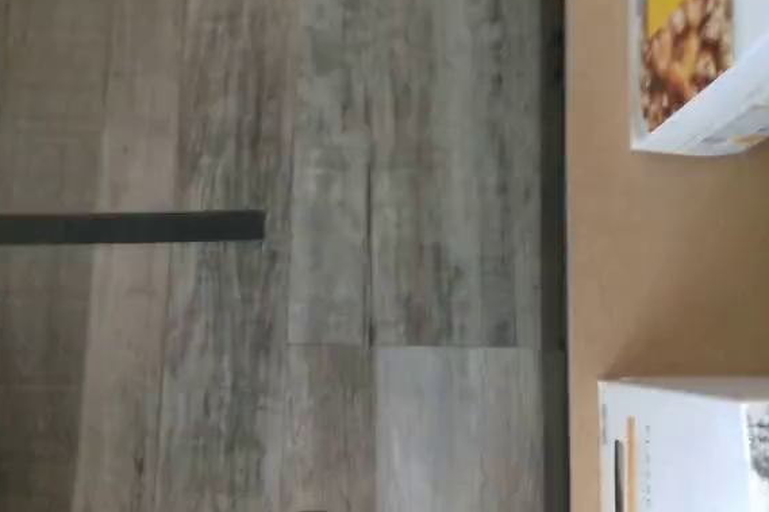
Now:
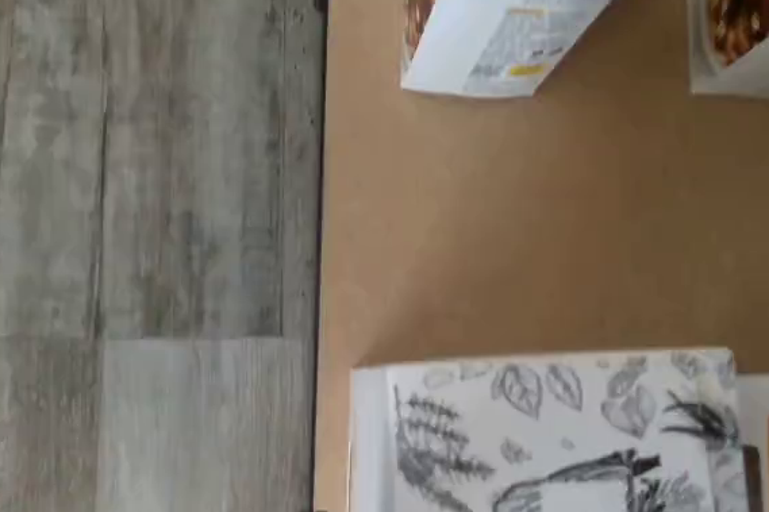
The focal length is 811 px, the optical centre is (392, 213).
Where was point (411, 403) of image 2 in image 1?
[758, 425]
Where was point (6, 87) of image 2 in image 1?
[292, 144]
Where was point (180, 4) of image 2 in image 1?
[424, 71]
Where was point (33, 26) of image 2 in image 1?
[310, 93]
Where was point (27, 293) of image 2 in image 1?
[316, 309]
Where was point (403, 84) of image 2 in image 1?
[634, 146]
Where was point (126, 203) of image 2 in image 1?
[388, 236]
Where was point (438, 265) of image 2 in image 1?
[667, 296]
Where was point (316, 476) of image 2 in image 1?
[572, 463]
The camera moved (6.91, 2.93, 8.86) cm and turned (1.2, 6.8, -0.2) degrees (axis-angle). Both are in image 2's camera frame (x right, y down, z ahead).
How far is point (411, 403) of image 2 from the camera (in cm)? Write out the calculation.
In image 1: (758, 425)
Lens distortion: small
Without the rotation = (758, 425) rotated by (-1.2, -6.8, 0.2) degrees = (648, 434)
Parallax in x = 648 - 411 = 237 px
Pixels from centre = 648 - 392 = 256 px
Depth = (focal length · move right - pixels from centre · move ahead) / parallax = (811 · 6.91 - 256 · 8.86) / 237 = (5604.01 - 2268.16) / 237 = 3335.85 / 237 = 14.1 cm
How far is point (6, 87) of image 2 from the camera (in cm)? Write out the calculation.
In image 1: (292, 144)
Lens distortion: small
Without the rotation = (292, 144) rotated by (-1.2, -6.8, 0.2) degrees = (193, 159)
Parallax in x = 193 - 6 = 187 px
Pixels from centre = 193 - 392 = -199 px
Depth = (focal length · move right - pixels from centre · move ahead) / parallax = (811 · 6.91 - (-199) · 8.86) / 187 = (5604.01 - (-1763.14)) / 187 = 7367.15 / 187 = 39.4 cm
